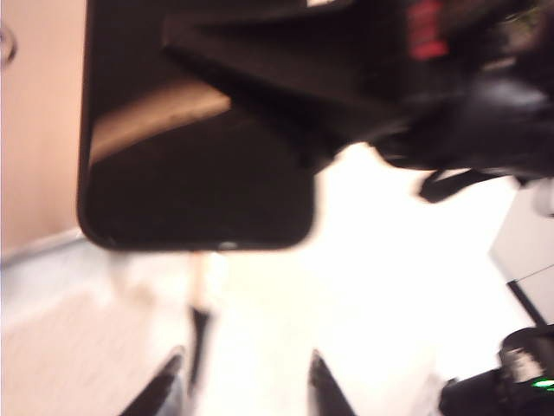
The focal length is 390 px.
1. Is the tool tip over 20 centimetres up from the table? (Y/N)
N
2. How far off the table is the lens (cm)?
The lens's height over the table is 19.0 centimetres.
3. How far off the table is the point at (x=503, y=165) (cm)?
Measured up from the table, the point at (x=503, y=165) is at 15.8 centimetres.
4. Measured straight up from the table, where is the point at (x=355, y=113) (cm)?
Relative to the table, the height of the point at (x=355, y=113) is 14.3 centimetres.
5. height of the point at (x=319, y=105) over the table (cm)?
The point at (x=319, y=105) is 13.6 centimetres above the table.
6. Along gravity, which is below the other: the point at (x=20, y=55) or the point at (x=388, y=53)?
The one that's lower is the point at (x=20, y=55).
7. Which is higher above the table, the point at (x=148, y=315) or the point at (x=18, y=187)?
The one that's higher is the point at (x=18, y=187).
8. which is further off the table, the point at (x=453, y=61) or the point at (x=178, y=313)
Of the point at (x=453, y=61) and the point at (x=178, y=313), the point at (x=453, y=61) is higher.
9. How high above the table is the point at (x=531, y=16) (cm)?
The point at (x=531, y=16) is 19.6 centimetres above the table.
